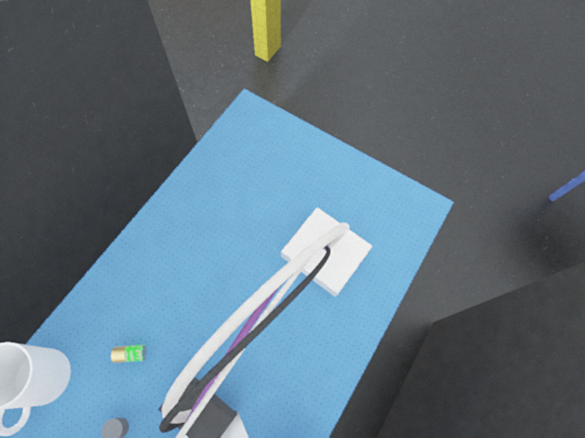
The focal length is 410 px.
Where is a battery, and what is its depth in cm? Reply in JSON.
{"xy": [129, 353], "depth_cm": 67.2}
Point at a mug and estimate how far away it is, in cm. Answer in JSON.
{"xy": [39, 383], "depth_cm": 59.8}
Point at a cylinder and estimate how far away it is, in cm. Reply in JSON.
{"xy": [115, 428], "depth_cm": 62.7}
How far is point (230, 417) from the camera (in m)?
0.584
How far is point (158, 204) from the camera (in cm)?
80.2
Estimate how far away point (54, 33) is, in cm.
71.9
